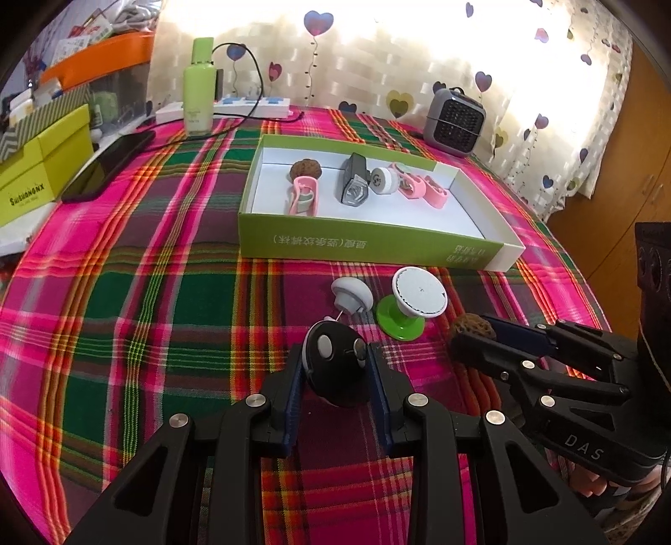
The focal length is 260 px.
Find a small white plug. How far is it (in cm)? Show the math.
Location: (350, 295)
Edges: (348, 276), (356, 314)
Size in pixels = √((356 - 348)² + (314 - 276)²) = 39 px
Physical size ≈ 2.1 cm
Depth = focal length · physical size / size in pixels = 260 · 2.1 / 39 = 14.0 cm
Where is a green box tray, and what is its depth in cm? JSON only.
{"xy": [360, 247], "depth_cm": 16.8}
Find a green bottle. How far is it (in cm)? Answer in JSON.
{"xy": [199, 102], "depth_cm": 25.2}
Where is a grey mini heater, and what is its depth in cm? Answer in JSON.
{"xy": [454, 117], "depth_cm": 38.0}
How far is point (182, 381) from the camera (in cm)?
10.8
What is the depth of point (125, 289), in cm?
12.9
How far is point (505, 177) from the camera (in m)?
0.662
